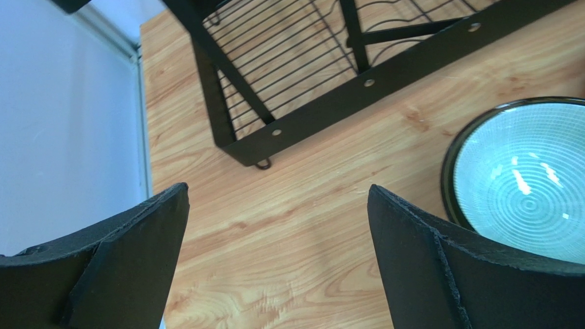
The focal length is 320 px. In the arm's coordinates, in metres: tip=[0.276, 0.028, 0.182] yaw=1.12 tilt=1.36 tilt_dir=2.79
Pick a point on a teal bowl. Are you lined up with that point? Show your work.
Teal bowl: pixel (529, 184)
Going straight down, the gripper lands at: (358, 254)
Offset right in the image ≈ 0.131 m
Offset up in the image ≈ 0.032 m
Image right, in the arm's axes = (cos(yaw), sin(yaw)) = (cos(1.12), sin(1.12)) = (0.436, 0.900)
Image up, in the arm's axes = (-sin(yaw), cos(yaw)) = (-0.900, 0.436)
Move = offset right * image right + offset up * image up = 0.131 * (0.436, 0.900) + 0.032 * (-0.900, 0.436) = (0.028, 0.132) m
New position = tip + move = (0.276, 0.028) + (0.028, 0.132) = (0.304, 0.160) m
Distance to move = sqrt(0.028^2 + 0.132^2) = 0.135 m
Lined up (within 0.02 m)? 0.135 >= 0.02, so no
